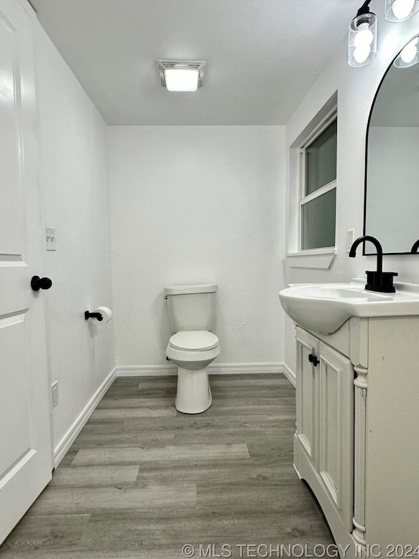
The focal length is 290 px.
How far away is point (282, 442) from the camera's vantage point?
155 cm

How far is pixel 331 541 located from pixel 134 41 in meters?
2.30

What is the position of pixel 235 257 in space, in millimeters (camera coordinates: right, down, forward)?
(224, -189, 2473)

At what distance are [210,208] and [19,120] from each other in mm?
1517

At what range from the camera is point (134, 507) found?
1156mm

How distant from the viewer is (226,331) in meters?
2.51

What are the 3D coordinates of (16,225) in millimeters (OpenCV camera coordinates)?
(-721, -201, 1088)

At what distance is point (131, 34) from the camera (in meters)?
1.42

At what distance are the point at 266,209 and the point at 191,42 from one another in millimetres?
1294

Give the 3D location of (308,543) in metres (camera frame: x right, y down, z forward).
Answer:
(0.34, 0.92, 1.00)

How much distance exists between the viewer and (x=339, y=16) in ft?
4.35

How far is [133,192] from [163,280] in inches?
30.4

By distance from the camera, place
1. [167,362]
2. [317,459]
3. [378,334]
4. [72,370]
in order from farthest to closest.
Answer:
[167,362] → [72,370] → [317,459] → [378,334]

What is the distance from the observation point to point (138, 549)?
39.0 inches

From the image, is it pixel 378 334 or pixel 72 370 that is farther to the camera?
pixel 72 370

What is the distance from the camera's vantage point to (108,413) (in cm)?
190

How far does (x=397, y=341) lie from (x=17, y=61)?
5.30ft

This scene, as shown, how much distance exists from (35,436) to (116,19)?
1852 millimetres

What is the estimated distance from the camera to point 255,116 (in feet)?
7.29

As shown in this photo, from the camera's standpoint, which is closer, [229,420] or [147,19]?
[147,19]

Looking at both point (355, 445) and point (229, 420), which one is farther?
point (229, 420)

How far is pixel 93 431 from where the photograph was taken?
169 centimetres

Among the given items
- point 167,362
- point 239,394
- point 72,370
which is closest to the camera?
point 72,370
